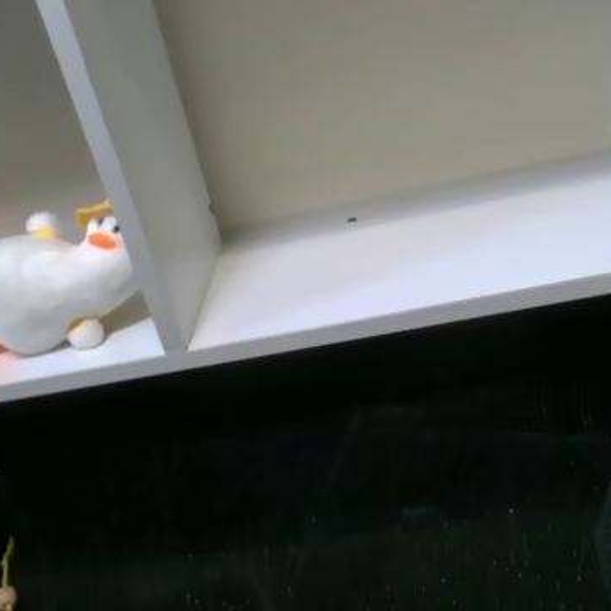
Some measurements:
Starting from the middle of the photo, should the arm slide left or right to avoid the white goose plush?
right
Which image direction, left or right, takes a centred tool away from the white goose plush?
right
